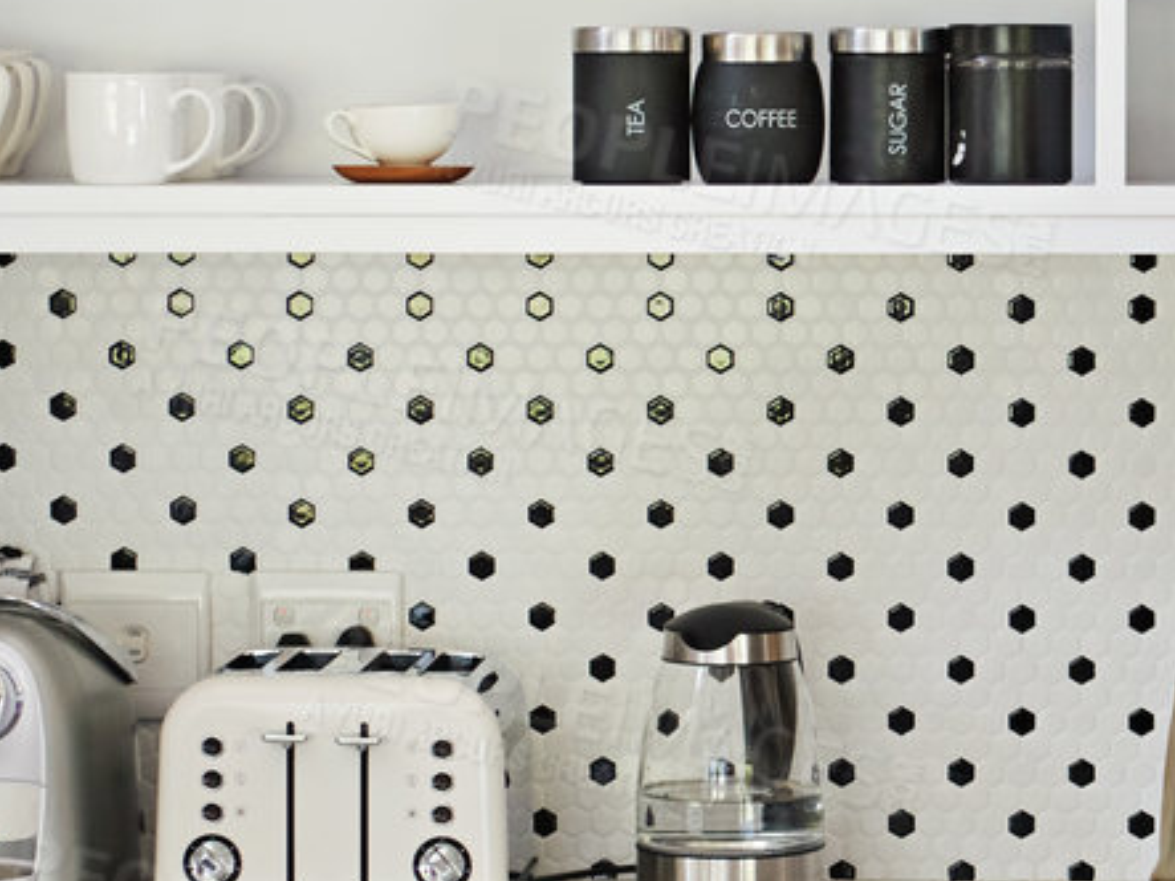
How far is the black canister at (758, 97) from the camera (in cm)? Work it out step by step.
Edges: (758, 28), (758, 184)
Real size ≈ 11.8 cm
Size in pixels = 184 − 28 = 156 px
Focal length ≈ 3680 px
Depth = focal length × real size / size in pixels = 3680 × 11.8 / 156 = 278.4 cm
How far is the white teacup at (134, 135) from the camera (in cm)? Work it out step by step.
Edges: (65, 128), (224, 128)
Real size ≈ 12.0 cm
Size in pixels = 224 − 65 = 159 px
Depth = focal length × real size / size in pixels = 3680 × 12.0 / 159 = 277.7 cm
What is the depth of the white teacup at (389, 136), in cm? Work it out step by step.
Edges: (325, 130), (458, 126)
Real size ≈ 10.1 cm
Size in pixels = √((458 − 325)² + (130 − 126)²) = 133 px
Depth = focal length × real size / size in pixels = 3680 × 10.1 / 133 = 279.5 cm
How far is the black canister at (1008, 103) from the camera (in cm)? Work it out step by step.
Edges: (1010, 22), (1010, 185)
Real size ≈ 12.3 cm
Size in pixels = 185 − 22 = 163 px
Depth = focal length × real size / size in pixels = 3680 × 12.3 / 163 = 277.7 cm
